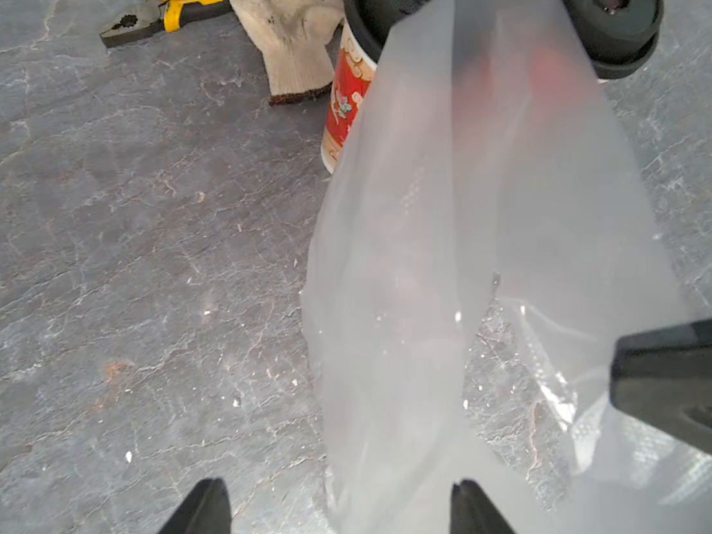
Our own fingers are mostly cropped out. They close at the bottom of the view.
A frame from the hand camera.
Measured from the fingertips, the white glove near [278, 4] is 41.2 centimeters away.
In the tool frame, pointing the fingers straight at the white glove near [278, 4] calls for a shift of 5.0 centimeters left and 10.6 centimeters up.
